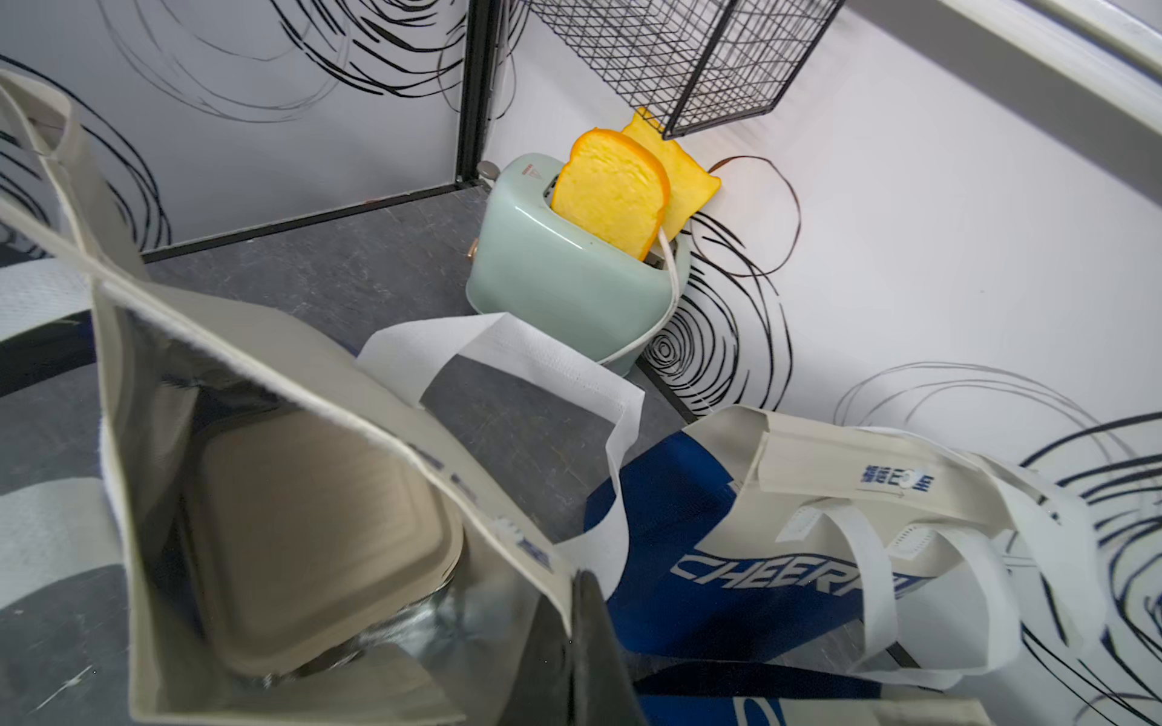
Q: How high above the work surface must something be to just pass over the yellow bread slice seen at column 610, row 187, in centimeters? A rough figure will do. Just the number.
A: 24
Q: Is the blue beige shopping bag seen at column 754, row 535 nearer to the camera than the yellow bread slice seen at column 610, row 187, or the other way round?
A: blue beige shopping bag
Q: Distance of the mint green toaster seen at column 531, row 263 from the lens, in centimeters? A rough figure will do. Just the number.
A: 42
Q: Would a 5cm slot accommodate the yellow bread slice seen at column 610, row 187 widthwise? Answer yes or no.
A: no
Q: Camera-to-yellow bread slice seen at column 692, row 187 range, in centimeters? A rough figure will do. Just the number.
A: 42
